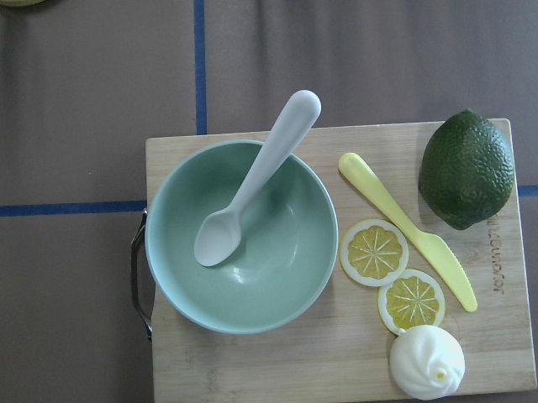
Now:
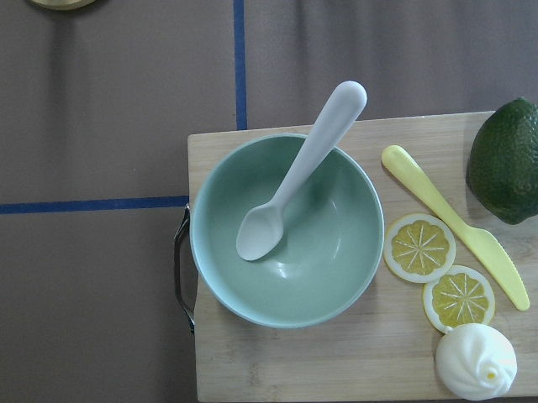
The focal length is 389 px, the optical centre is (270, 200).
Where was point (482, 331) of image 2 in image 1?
[433, 332]
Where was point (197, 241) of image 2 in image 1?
[152, 247]
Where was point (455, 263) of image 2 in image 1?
[407, 267]
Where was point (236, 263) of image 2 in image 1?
[194, 269]
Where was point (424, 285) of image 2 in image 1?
[379, 288]
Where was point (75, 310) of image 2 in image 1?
[25, 319]
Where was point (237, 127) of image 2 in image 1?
[197, 131]
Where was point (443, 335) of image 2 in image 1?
[396, 337]
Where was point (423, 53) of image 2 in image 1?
[379, 63]
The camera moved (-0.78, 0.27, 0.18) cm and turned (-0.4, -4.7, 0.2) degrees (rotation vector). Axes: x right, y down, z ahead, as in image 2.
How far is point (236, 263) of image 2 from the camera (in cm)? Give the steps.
Same point in image 1: (194, 269)
Lens distortion: small
Without the rotation = (194, 269) rotated by (0.4, 4.7, -0.2) degrees = (227, 266)
Disparity in x = 227 − 236 = -9 px, too small to triangulate
Estimated depth ≈ 31.2 cm
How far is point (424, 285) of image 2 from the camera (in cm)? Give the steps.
Same point in image 1: (379, 288)
Lens distortion: small
Without the rotation = (379, 288) rotated by (0.4, 4.7, -0.2) degrees = (414, 287)
Disparity in x = 414 − 424 = -10 px
Pixels from centre = 414 − 270 = 144 px
Depth = (focal length × move right − pixels from centre × move ahead) ÷ disparity = (389 × (-0.78) − 144 × 0.18) ÷ (-10) = (-303.42 − 25.92) ÷ (-10) = -329.34 ÷ (-10) = 32.9 cm
